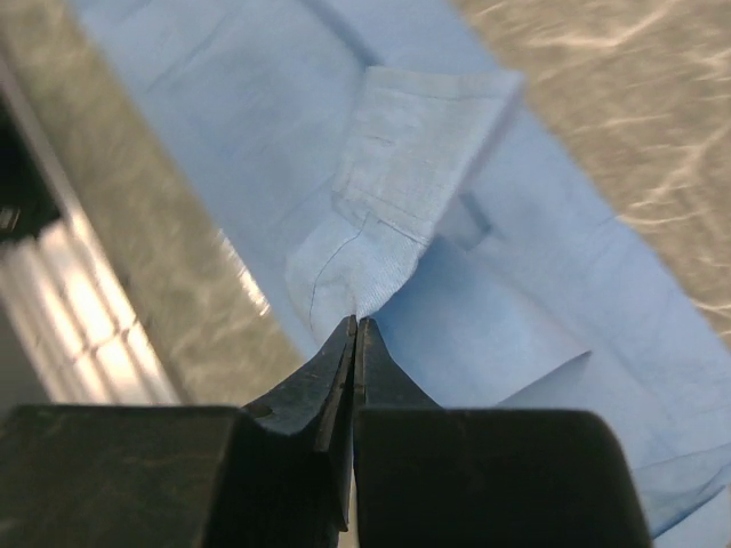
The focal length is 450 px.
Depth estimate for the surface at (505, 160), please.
35.4 centimetres
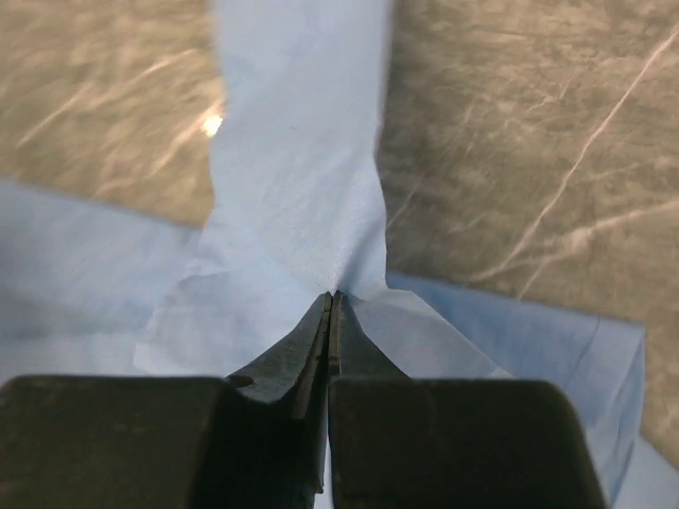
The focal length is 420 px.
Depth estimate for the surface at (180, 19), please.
30.0 centimetres
